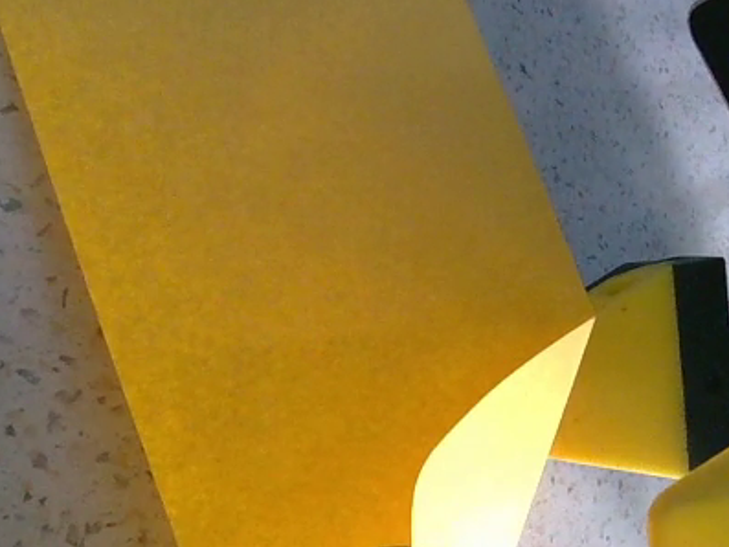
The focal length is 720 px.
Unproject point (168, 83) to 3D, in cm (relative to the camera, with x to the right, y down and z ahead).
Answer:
(-3.7, -3.6, 14.0)

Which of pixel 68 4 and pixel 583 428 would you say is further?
pixel 583 428

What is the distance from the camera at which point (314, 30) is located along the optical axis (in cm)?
15.2

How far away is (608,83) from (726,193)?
0.102 metres

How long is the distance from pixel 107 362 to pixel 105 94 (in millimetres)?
50

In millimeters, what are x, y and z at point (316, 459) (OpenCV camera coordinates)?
(-9, 34, 127)

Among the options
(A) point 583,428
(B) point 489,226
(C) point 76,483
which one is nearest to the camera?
(C) point 76,483

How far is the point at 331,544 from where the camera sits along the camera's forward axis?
125 millimetres

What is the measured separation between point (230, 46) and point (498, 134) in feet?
0.191

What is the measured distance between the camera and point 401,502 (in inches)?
5.03

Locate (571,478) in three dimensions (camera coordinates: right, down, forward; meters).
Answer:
(0.065, 0.064, 0.217)

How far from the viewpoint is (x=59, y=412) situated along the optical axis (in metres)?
0.127

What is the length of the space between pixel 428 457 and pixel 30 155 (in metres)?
0.092

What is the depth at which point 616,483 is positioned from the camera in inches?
9.08

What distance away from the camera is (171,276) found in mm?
131

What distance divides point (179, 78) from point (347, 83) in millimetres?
33

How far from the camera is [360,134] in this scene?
14.6 cm

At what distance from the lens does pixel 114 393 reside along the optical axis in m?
0.134

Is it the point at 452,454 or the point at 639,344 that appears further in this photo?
the point at 639,344

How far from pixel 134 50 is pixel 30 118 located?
0.076ft

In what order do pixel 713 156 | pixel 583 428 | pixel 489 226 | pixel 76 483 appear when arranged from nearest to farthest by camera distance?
pixel 76 483, pixel 489 226, pixel 583 428, pixel 713 156

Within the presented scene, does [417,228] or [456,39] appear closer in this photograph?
[417,228]

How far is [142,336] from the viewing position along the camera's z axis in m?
0.129
